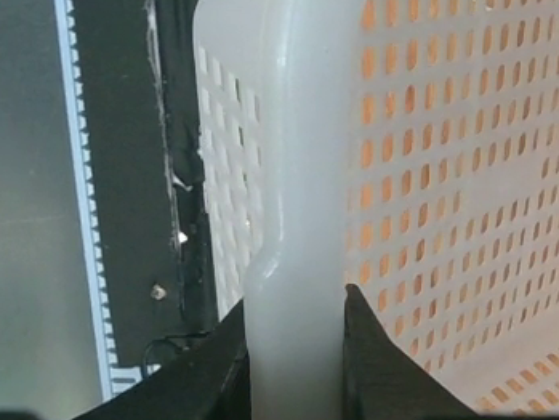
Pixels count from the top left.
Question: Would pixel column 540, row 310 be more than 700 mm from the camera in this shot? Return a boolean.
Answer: False

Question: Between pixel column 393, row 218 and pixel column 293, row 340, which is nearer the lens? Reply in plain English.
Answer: It looks like pixel column 293, row 340 is nearer.

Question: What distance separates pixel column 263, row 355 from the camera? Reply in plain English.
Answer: That's 107 mm.

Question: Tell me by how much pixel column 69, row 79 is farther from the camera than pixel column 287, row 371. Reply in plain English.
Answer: Around 351 mm, I think.

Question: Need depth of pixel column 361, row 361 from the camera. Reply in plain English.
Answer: That's 98 mm.

